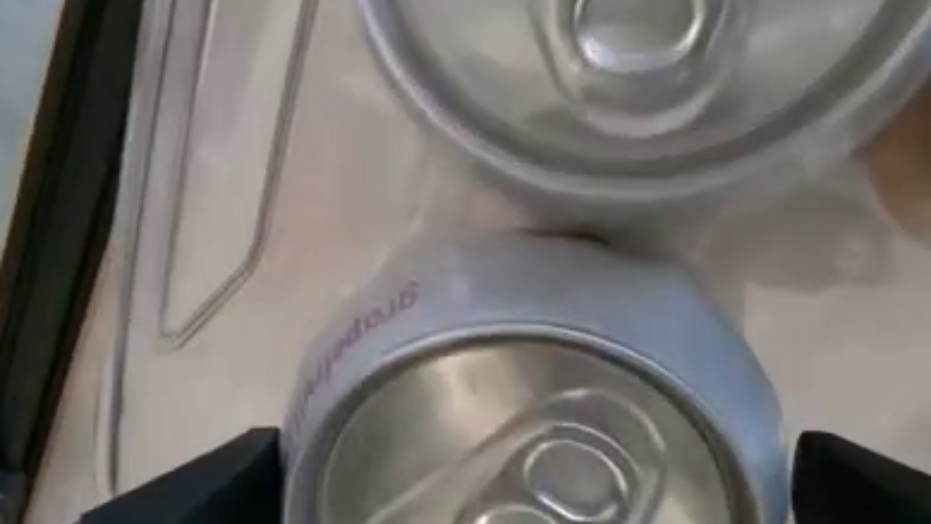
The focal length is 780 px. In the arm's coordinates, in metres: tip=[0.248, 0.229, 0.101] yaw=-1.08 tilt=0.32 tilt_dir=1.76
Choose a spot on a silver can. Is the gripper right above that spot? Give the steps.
Silver can: at (539, 513)
Where the gripper would land: (516, 470)
Offset right in the image ≈ 0.006 m
Offset up in the image ≈ 0.003 m
Image right, in the arm's axes = (cos(yaw), sin(yaw)) = (cos(-1.08), sin(-1.08)) = (0.471, -0.882)
Image up, in the arm's axes = (-sin(yaw), cos(yaw)) = (0.882, 0.471)
Move = offset right * image right + offset up * image up = 0.006 * (0.471, -0.882) + 0.003 * (0.882, 0.471) = (0.005, -0.004) m
Target = tip + move = (0.248, 0.229) + (0.005, -0.004) = (0.253, 0.225) m
Length of the move = sqrt(0.005^2 + (-0.004)^2) = 0.006 m
Lined up (within 0.02 m)? 0.006 < 0.02, so yes
